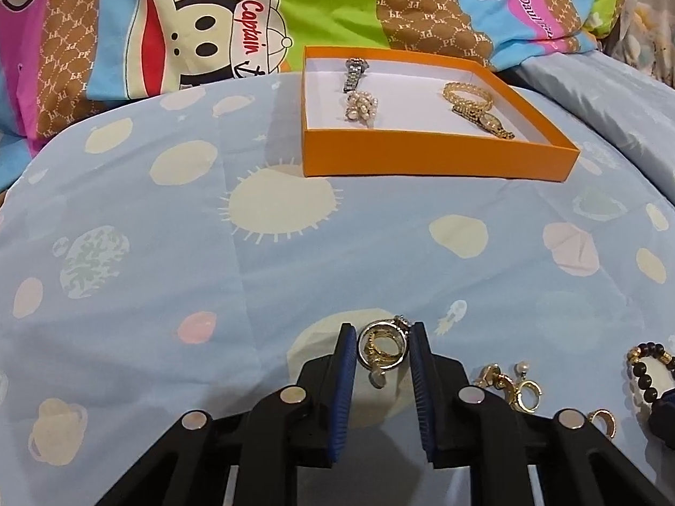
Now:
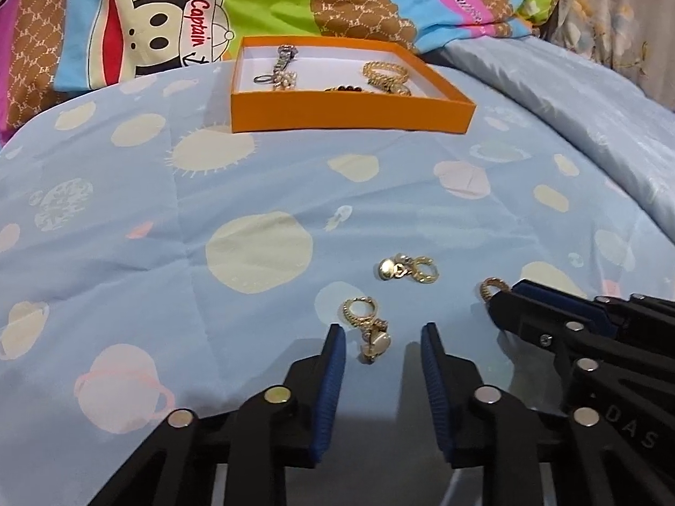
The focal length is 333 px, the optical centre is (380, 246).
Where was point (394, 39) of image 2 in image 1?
[470, 55]
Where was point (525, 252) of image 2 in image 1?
[634, 341]
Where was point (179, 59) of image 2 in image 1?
[230, 68]
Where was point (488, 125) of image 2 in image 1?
[583, 169]
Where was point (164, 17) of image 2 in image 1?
[211, 20]
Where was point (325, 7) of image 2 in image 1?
[393, 14]
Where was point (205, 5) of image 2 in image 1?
[259, 8]
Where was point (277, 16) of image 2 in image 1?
[340, 23]
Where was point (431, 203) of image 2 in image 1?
[547, 287]
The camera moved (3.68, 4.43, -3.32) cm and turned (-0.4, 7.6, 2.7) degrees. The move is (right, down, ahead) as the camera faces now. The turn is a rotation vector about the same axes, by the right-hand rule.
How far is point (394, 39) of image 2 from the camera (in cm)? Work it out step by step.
Match in image 1: (470, 55)
Lens distortion: too large to triangulate
Depth ~ 43.3 cm
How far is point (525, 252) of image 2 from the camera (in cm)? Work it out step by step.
Match in image 1: (634, 341)
Lens distortion: too large to triangulate
Depth ~ 19.5 cm
